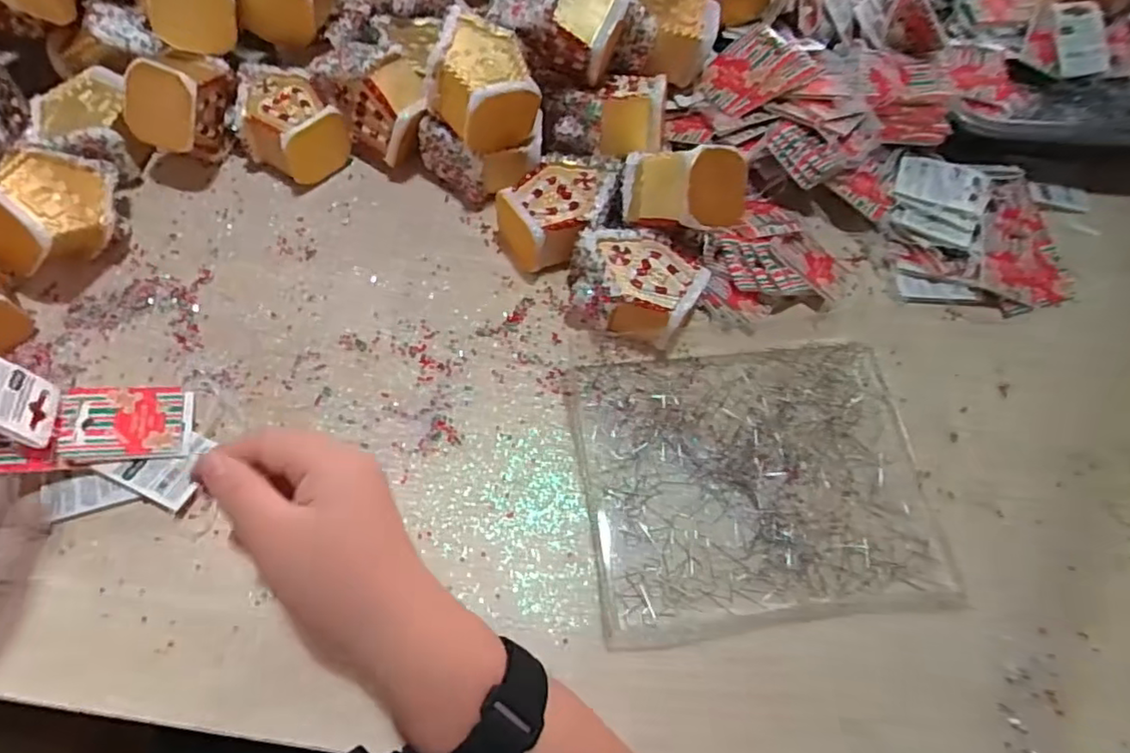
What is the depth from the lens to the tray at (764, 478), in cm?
37.0
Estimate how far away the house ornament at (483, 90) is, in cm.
40.3
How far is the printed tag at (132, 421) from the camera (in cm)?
35.6
